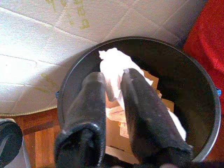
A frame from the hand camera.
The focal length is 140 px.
Checking: how far is point (x=77, y=61) from the crumpled white tissue located at (x=111, y=64)?
=> around 19.7cm
Checking: how far is point (x=14, y=20) from point (x=20, y=138)?
=> around 23.3cm
Checking: how far is point (x=44, y=11) from point (x=22, y=56)?
=> around 11.0cm
Checking: how far is point (x=136, y=77) from point (x=77, y=58)?
=> around 26.7cm
Which object has the greater depth, point (x=14, y=20) or the crumpled white tissue located at (x=111, y=64)?
=> point (x=14, y=20)
Quick one: point (x=136, y=77) nearer the lens than point (x=77, y=61)?
=> yes
I need to know which is nearer the camera, point (x=44, y=11) or point (x=77, y=58).
=> point (x=44, y=11)
Is point (x=22, y=56) at less than 53cm from the camera?
=> yes
